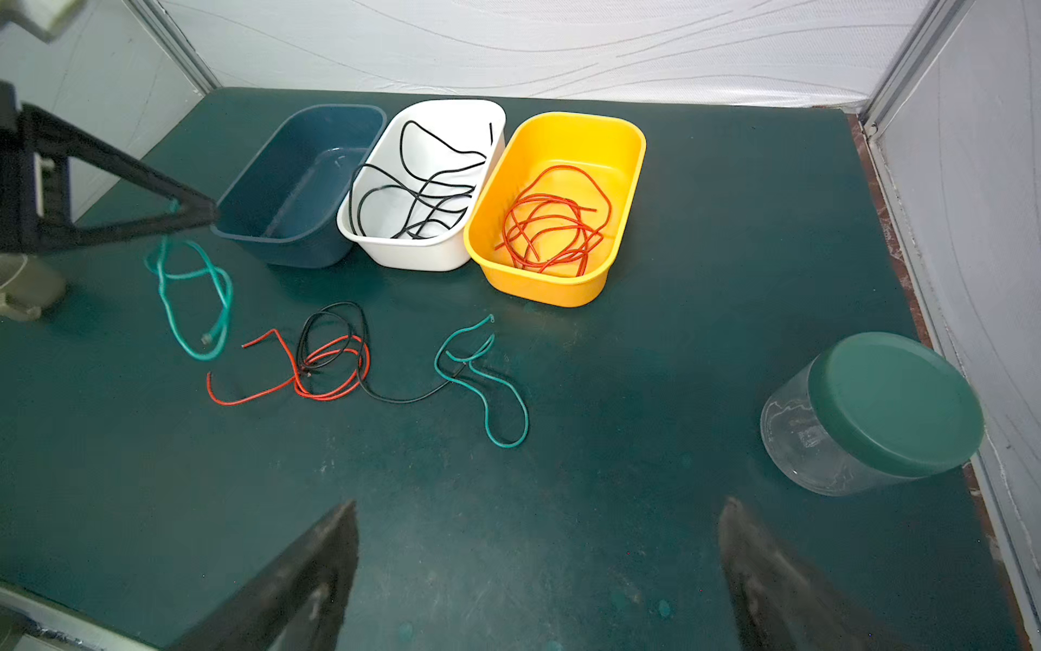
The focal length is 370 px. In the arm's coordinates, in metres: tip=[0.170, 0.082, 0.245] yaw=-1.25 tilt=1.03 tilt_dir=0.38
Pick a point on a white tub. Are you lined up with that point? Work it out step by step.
White tub: pixel (416, 259)
Going straight down, the gripper lands at: (565, 547)
Gap right in the image ≈ -0.154 m
Gap up in the image ≈ 0.263 m
Image right, in the arm's axes = (cos(yaw), sin(yaw)) = (cos(-1.25), sin(-1.25)) = (0.315, -0.949)
Image up, in the arm's axes = (-sin(yaw), cos(yaw)) = (0.949, 0.315)
Move = gap right × image right + gap up × image up = -0.154 × (0.315, -0.949) + 0.263 × (0.949, 0.315) = (0.201, 0.229) m
New position = tip + move = (0.170, 0.082) + (0.201, 0.229) = (0.371, 0.311) m
Length of the move = √(0.201² + 0.229²) = 0.305 m
Lined up (within 0.02 m)? 0.305 ≥ 0.02, so no
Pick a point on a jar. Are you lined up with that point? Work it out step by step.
Jar: pixel (890, 406)
Going straight down, the gripper lands at: (565, 547)
Gap right in the image ≈ 0.198 m
Gap up in the image ≈ 0.062 m
Image right, in the arm's axes = (cos(yaw), sin(yaw)) = (cos(-1.25), sin(-1.25)) = (0.315, -0.949)
Image up, in the arm's axes = (-sin(yaw), cos(yaw)) = (0.949, 0.315)
Move = gap right × image right + gap up × image up = 0.198 × (0.315, -0.949) + 0.062 × (0.949, 0.315) = (0.121, -0.168) m
New position = tip + move = (0.170, 0.082) + (0.121, -0.168) = (0.291, -0.086) m
Length of the move = √(0.121² + (-0.168)²) = 0.207 m
Lined up (within 0.02 m)? 0.207 ≥ 0.02, so no
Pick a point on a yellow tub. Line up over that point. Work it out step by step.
Yellow tub: pixel (546, 288)
Going straight down, the gripper lands at: (565, 547)
Gap right in the image ≈ -0.006 m
Gap up in the image ≈ 0.204 m
Image right, in the arm's axes = (cos(yaw), sin(yaw)) = (cos(-1.25), sin(-1.25)) = (0.315, -0.949)
Image up, in the arm's axes = (-sin(yaw), cos(yaw)) = (0.949, 0.315)
Move = gap right × image right + gap up × image up = -0.006 × (0.315, -0.949) + 0.204 × (0.949, 0.315) = (0.192, 0.070) m
New position = tip + move = (0.170, 0.082) + (0.192, 0.070) = (0.362, 0.152) m
Length of the move = √(0.192² + 0.070²) = 0.204 m
Lined up already (within 0.02 m)? 0.204 ≥ 0.02, so no
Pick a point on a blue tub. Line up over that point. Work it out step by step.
Blue tub: pixel (293, 248)
Going straight down, the gripper lands at: (565, 547)
Gap right in the image ≈ -0.296 m
Gap up in the image ≈ 0.276 m
Image right, in the arm's axes = (cos(yaw), sin(yaw)) = (cos(-1.25), sin(-1.25)) = (0.315, -0.949)
Image up, in the arm's axes = (-sin(yaw), cos(yaw)) = (0.949, 0.315)
Move = gap right × image right + gap up × image up = -0.296 × (0.315, -0.949) + 0.276 × (0.949, 0.315) = (0.169, 0.368) m
New position = tip + move = (0.170, 0.082) + (0.169, 0.368) = (0.339, 0.450) m
Length of the move = √(0.169² + 0.368²) = 0.405 m
Lined up already (within 0.02 m)? 0.405 ≥ 0.02, so no
